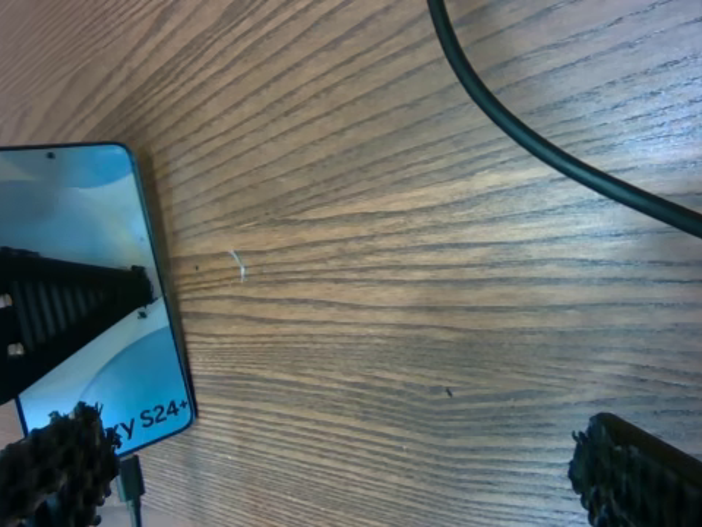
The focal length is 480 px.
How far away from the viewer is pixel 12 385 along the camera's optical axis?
0.183 m

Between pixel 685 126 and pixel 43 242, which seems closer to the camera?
pixel 685 126

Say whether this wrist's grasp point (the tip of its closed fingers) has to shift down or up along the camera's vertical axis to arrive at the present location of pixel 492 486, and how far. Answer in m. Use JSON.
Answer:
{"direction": "down", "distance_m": 0.045}

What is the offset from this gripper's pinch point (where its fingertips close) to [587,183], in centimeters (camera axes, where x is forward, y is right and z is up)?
(1.2, 5.3, 5.3)

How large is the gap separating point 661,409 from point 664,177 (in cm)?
6.6

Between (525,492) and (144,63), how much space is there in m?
0.273

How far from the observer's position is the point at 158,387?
0.816 ft

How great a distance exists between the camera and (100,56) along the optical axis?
282 millimetres

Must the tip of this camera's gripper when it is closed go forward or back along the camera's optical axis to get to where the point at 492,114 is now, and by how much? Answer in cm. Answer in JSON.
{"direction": "forward", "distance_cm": 2.5}

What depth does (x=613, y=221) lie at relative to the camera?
137mm

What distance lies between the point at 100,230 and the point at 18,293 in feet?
0.168

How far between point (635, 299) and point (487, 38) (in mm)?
93

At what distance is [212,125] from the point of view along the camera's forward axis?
23.1 centimetres

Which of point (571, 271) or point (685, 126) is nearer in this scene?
point (685, 126)

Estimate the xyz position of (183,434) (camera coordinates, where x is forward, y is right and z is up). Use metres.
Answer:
(0.272, -0.096, -0.098)

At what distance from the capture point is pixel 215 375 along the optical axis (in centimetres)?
25.0

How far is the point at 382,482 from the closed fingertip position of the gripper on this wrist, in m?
0.115

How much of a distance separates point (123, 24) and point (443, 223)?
223 millimetres

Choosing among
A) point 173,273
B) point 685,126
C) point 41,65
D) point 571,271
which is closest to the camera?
point 685,126

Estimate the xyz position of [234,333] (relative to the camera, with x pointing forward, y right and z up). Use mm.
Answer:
(238, -58, -35)

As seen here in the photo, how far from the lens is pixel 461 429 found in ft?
0.563

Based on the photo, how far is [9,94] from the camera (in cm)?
35.9

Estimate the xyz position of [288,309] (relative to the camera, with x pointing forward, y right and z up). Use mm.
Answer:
(215, -28, -21)

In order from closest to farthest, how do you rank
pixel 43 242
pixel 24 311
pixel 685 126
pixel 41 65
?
pixel 685 126, pixel 24 311, pixel 43 242, pixel 41 65

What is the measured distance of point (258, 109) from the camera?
0.699 feet

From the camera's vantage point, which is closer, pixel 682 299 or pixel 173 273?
pixel 682 299

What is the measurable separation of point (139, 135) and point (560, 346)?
24.1cm
